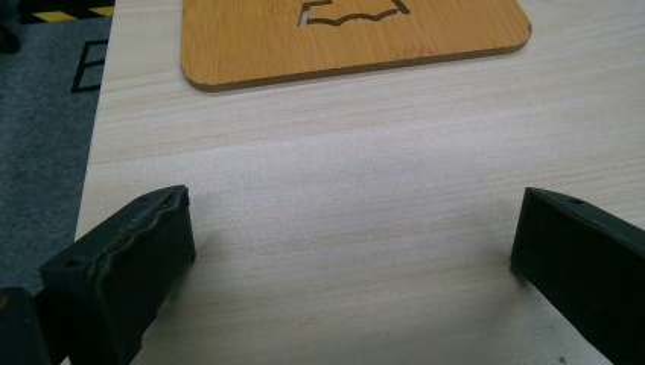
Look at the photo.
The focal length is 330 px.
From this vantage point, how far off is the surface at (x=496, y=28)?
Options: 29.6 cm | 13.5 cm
13.5 cm
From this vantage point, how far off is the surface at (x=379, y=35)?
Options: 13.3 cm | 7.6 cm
13.3 cm
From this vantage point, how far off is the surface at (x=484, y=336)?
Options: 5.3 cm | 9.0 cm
9.0 cm
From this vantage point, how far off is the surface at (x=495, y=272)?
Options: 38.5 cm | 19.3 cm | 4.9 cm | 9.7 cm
9.7 cm
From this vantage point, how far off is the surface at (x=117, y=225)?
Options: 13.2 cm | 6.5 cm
6.5 cm
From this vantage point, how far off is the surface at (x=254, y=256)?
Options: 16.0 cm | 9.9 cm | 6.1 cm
9.9 cm
